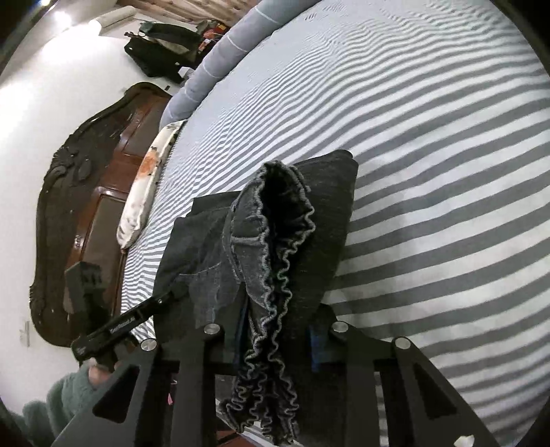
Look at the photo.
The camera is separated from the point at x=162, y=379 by 2.2 in.
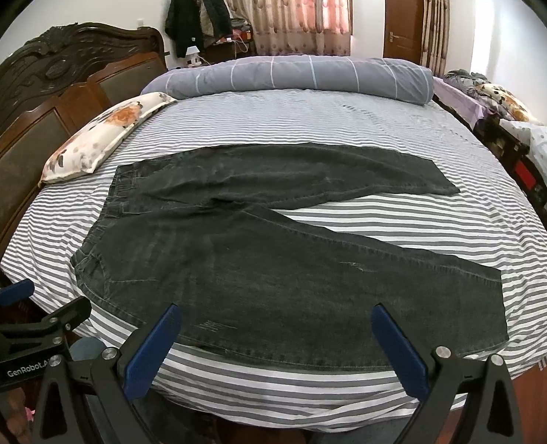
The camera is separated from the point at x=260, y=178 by 17.4 in.
